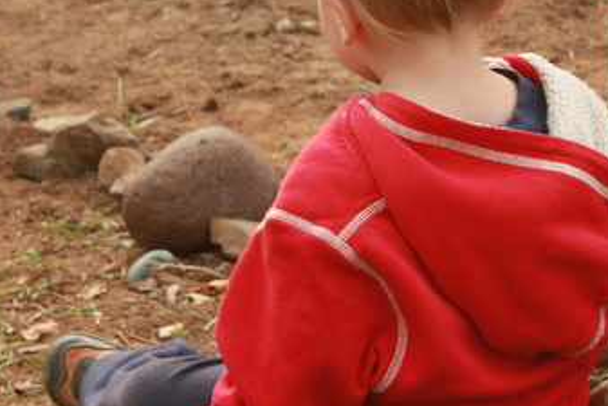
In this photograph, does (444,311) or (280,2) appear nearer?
(444,311)

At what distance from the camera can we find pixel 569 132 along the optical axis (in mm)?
4328

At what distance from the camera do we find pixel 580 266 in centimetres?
424

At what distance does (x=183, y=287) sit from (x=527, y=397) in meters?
2.09

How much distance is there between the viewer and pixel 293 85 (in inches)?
351

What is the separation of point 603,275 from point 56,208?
329 centimetres

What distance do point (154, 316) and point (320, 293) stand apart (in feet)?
7.35

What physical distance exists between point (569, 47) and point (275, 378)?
538 cm

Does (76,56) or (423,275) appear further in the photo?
(76,56)

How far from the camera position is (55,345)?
221 inches

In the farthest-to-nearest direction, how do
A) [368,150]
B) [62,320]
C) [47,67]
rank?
[47,67] > [62,320] > [368,150]

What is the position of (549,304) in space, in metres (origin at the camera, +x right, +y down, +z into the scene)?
(0.38, 0.16, 4.23)

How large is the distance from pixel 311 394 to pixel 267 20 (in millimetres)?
5764

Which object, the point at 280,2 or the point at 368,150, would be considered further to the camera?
the point at 280,2

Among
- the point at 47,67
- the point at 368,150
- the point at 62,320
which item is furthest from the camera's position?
the point at 47,67

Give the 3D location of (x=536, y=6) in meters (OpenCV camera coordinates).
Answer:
(0.86, -0.73, 10.16)

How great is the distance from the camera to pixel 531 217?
412 cm

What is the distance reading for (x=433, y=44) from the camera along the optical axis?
168 inches

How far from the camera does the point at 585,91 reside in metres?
4.54

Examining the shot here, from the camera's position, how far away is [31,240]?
7.05 meters

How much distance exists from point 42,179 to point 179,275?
1.13 meters

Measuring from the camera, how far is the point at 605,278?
432 centimetres

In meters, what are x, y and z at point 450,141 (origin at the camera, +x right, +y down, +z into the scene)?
(0.22, -0.09, 4.10)
